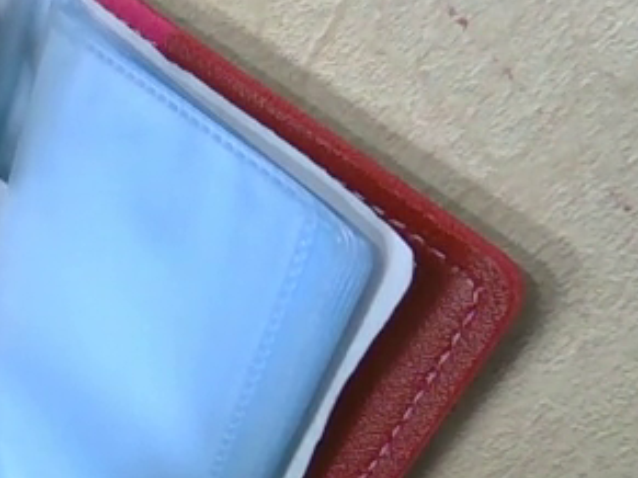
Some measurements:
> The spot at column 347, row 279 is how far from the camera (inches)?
5
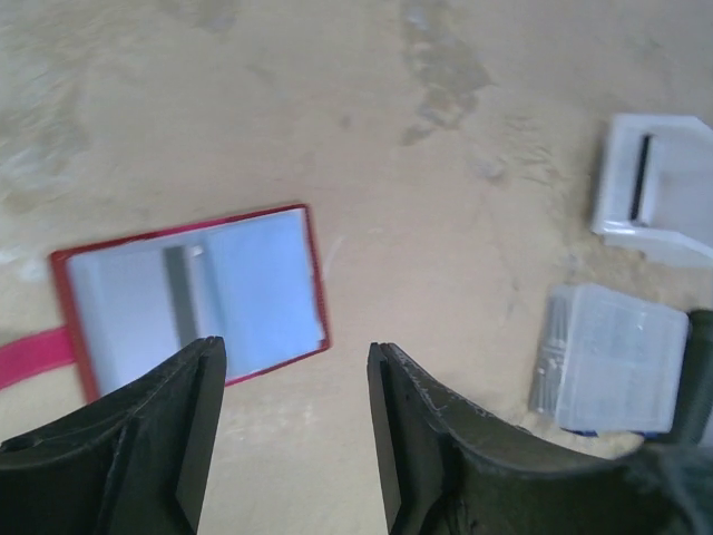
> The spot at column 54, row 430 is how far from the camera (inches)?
3
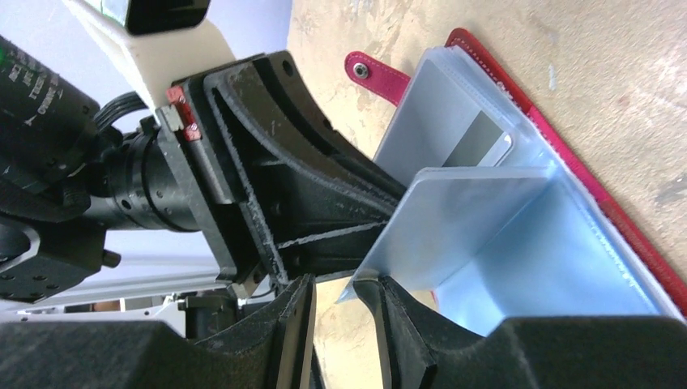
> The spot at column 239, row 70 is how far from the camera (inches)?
5
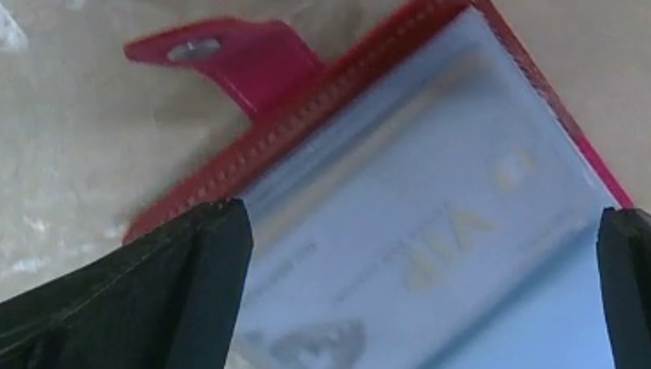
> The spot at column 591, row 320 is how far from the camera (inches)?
8
